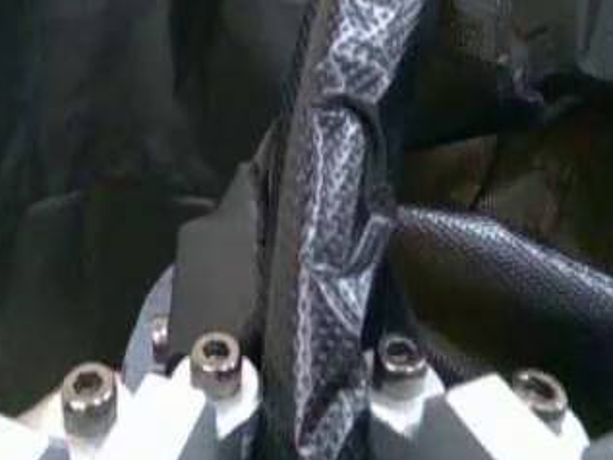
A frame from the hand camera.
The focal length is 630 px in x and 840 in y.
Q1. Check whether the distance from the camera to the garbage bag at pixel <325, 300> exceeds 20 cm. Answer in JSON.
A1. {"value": false}

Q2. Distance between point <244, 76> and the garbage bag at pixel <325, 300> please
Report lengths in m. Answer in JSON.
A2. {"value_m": 0.313}

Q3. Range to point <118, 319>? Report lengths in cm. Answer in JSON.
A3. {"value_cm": 42.7}

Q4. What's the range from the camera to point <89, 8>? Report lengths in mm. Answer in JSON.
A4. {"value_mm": 341}

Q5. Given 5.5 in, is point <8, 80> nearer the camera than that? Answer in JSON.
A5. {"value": false}

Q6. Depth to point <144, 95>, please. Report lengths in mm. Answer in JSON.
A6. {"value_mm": 387}

